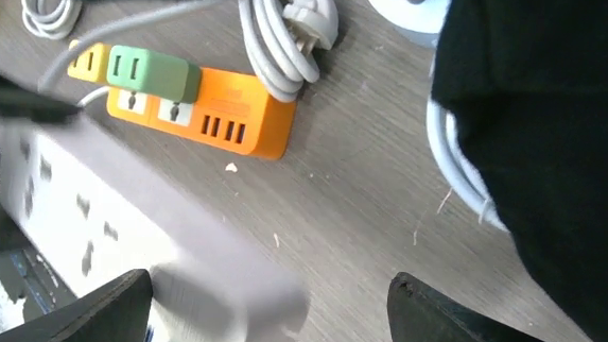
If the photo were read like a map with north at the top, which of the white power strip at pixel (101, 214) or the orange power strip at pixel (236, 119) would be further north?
the orange power strip
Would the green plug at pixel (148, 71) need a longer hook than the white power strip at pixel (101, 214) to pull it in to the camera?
yes
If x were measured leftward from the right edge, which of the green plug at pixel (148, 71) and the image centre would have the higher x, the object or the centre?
the object
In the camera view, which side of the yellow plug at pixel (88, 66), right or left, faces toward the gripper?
right
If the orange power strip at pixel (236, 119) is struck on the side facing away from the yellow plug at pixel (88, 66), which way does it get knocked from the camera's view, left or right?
left
